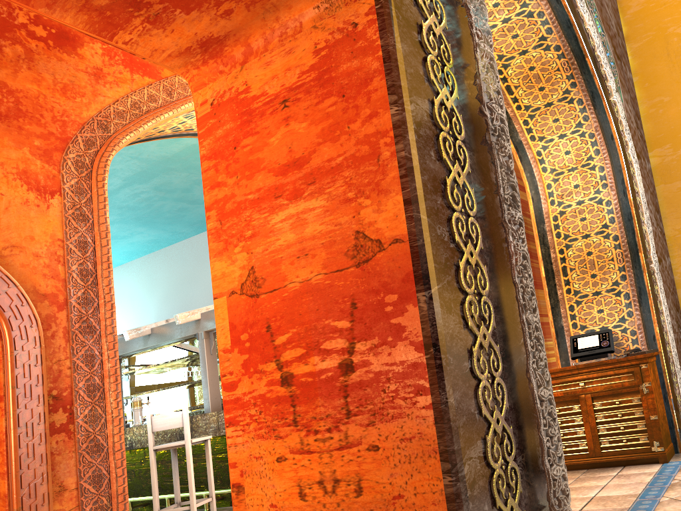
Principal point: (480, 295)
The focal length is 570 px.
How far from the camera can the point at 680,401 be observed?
6134 mm

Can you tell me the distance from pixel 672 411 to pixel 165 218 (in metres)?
8.17

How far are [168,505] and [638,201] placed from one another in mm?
7095

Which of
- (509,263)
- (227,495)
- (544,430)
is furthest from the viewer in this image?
(227,495)

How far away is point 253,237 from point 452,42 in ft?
4.12

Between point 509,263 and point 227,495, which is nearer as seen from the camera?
point 509,263

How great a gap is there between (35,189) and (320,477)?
10.9ft

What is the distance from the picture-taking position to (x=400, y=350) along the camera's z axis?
2.04 m

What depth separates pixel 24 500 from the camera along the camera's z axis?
3456 millimetres

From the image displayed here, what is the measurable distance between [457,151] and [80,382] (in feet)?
10.6

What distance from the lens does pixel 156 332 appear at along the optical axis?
8.16 metres

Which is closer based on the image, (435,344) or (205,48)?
(435,344)

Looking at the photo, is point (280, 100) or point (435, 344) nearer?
point (435, 344)

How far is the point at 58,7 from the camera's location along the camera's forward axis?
210cm

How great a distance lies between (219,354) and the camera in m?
2.48

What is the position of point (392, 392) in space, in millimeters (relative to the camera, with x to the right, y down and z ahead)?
(-302, 350, 2049)

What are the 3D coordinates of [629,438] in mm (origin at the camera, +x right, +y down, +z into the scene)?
(1510, 1390, 5522)

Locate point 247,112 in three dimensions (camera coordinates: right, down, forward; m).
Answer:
(-1.02, -0.80, 2.48)

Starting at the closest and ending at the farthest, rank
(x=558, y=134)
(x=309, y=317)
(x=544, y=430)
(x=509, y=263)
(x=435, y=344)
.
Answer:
(x=435, y=344), (x=309, y=317), (x=544, y=430), (x=509, y=263), (x=558, y=134)

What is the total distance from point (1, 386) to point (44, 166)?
1.55 metres

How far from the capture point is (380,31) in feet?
7.09

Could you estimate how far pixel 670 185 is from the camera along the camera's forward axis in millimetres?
7846

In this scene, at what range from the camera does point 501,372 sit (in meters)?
2.34
